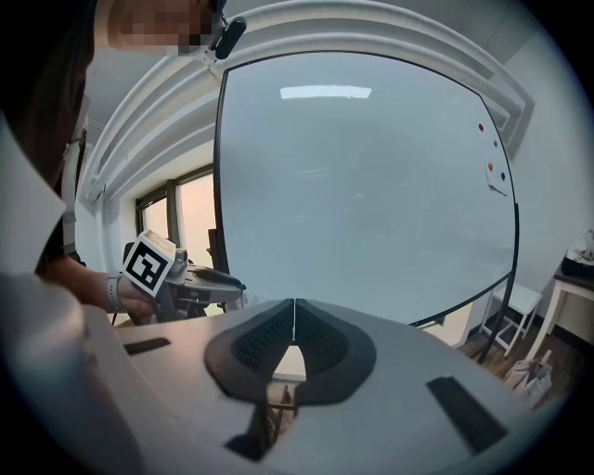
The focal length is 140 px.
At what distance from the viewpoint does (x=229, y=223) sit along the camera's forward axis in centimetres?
31.6

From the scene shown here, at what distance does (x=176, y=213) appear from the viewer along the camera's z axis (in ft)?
4.004

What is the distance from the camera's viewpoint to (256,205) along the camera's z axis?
308 mm

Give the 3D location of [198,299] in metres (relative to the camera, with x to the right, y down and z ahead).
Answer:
(-0.157, 0.103, 0.181)

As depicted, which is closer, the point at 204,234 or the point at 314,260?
the point at 314,260

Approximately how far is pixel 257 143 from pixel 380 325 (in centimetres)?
38.5

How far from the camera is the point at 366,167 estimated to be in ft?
0.921

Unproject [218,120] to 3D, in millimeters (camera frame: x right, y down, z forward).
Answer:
(-227, -325, 303)

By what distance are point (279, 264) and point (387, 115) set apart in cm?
47.1

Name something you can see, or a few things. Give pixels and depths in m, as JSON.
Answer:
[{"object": "whiteboard", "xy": [371, 186], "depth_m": 0.283}]

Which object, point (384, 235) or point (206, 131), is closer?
point (384, 235)

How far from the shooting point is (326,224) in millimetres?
297

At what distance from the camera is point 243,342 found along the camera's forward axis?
53mm

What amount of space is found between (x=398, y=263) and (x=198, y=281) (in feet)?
1.340

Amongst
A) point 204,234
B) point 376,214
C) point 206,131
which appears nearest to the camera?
point 376,214

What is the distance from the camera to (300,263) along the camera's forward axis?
308 millimetres

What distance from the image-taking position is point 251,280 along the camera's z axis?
321 mm

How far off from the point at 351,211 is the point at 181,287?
34.0cm
